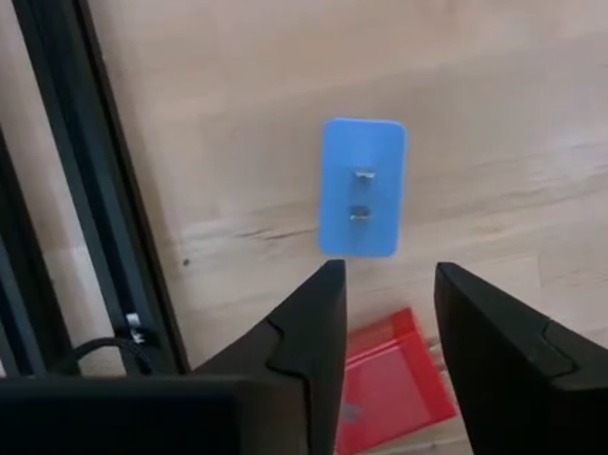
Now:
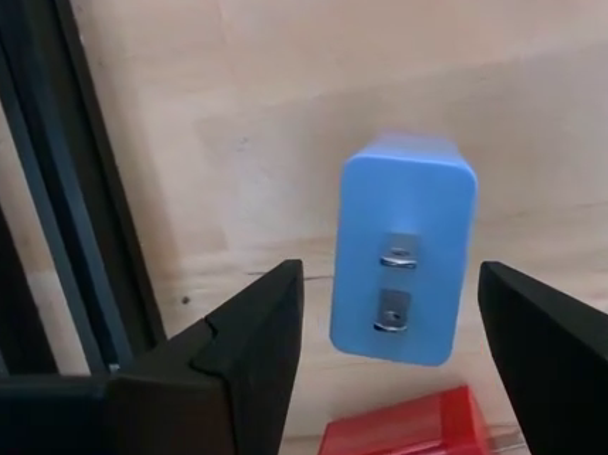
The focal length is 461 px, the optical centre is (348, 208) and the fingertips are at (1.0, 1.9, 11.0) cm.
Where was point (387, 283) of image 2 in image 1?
[354, 201]
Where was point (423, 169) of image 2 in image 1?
[373, 126]
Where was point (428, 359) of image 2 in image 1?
[382, 250]
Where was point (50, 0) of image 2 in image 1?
[82, 27]
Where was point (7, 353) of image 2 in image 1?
[36, 328]
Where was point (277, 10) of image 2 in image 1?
[257, 37]
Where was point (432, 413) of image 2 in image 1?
[388, 325]
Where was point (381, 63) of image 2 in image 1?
[332, 72]
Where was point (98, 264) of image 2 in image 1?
[123, 237]
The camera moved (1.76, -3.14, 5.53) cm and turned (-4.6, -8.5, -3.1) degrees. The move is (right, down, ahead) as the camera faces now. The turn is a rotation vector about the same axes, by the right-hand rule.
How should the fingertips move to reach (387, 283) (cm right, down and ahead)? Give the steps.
Match in image 1: (354, 201)
Lens distortion: small
Corrected for the turn = (354, 201) rotated by (4.6, 8.5, 3.1) degrees = (425, 166)
Disparity in y = 166 - 283 = -117 px
Pixels from centre = 166 - 208 = -42 px
Depth = (focal length · move down - pixels from centre · move ahead) / disparity = (461 · (-3.14) - (-42) · 5.53) / (-117) = (-1447.54 - (-232.26)) / (-117) = -1215.28 / (-117) = 10.4 cm
Right of the camera = (x - centre x) · depth / focal length = (387 - 348) · 10.4 / 461 = 0.9 cm
Down from the camera = (y - centre y) · depth / focal length = (283 - 208) · 10.4 / 461 = 1.7 cm
From the fingertips = (right, down, depth) - fingertips = (0.9, 1.7, 10.4) - (1.0, 1.9, 11.0) = (-0.1, -0.2, -0.6) cm
Between the fingers? yes
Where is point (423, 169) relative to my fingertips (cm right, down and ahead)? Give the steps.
Match in image 1: (373, 126)
Lens distortion: small
Corrected for the turn = (373, 126) rotated by (4.6, 8.5, 3.1) degrees = (449, 88)
Disparity in y = 88 - 169 = -81 px
Pixels from centre = 88 - 208 = -120 px
Depth = (focal length · move down - pixels from centre · move ahead) / disparity = (461 · (-3.14) - (-120) · 5.53) / (-81) = (-1447.54 - (-663.6)) / (-81) = -783.94 / (-81) = 9.7 cm
Right of the camera = (x - centre x) · depth / focal length = (423 - 348) · 9.7 / 461 = 1.6 cm
Down from the camera = (y - centre y) · depth / focal length = (169 - 208) · 9.7 / 461 = -0.8 cm
From the fingertips = (right, down, depth) - fingertips = (1.6, -0.8, 9.7) - (1.0, 1.9, 11.0) = (0.6, -2.7, -1.3) cm
Between the fingers? no
